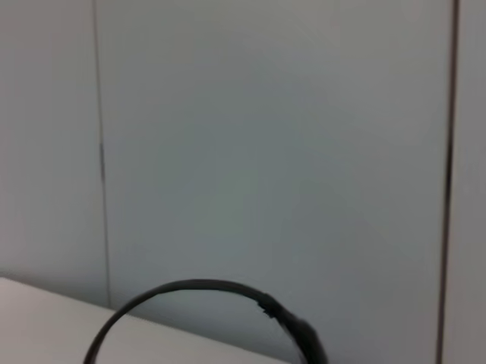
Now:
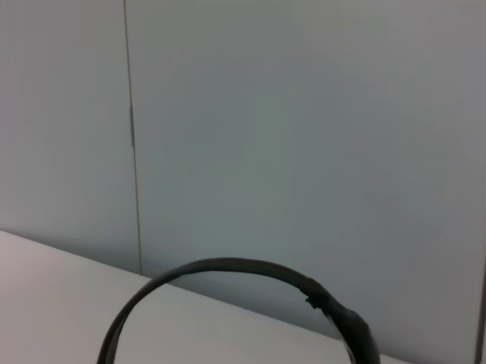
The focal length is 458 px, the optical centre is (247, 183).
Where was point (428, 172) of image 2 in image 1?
[384, 204]
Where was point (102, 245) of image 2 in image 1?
[68, 281]
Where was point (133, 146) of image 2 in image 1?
[103, 181]
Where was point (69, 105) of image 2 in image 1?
[40, 141]
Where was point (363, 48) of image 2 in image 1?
[322, 90]
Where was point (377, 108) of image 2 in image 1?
[336, 145]
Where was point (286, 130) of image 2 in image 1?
[253, 166]
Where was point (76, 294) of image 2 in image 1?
[41, 330]
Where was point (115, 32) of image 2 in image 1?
[89, 72]
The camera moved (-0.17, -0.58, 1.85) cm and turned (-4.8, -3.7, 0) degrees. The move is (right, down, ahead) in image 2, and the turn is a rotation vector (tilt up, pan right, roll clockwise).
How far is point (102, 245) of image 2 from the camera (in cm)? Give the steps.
Match in image 1: (68, 281)
Lens distortion: small
Without the rotation = (68, 281) rotated by (4.8, 3.7, 0) degrees = (104, 240)
Shift in y = 240 - 245 = -5 px, too small to triangulate
Depth by eye ≈ 62.9 cm
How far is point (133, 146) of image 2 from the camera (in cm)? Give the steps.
Match in image 1: (103, 181)
Lens distortion: small
Without the rotation = (103, 181) rotated by (4.8, 3.7, 0) degrees = (134, 143)
Shift in y = 143 - 146 = -3 px, too small to triangulate
Depth by eye ≈ 56.7 cm
